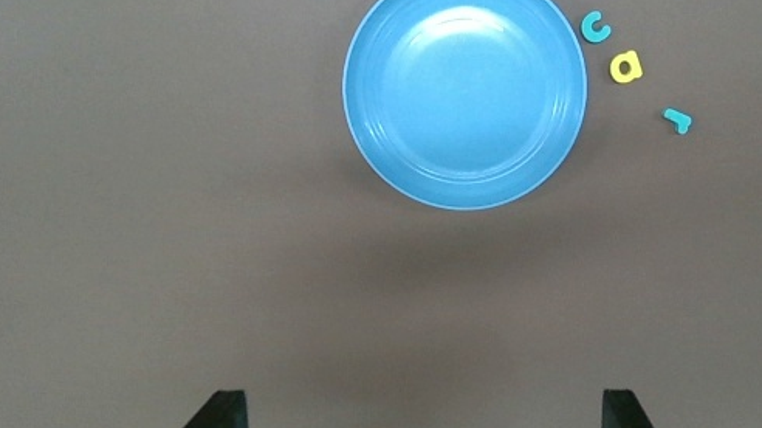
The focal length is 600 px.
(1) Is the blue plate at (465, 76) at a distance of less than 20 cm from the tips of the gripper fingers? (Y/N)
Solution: N
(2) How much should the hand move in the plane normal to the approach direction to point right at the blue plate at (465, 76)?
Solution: 1.0 cm to the right, 11.5 cm up
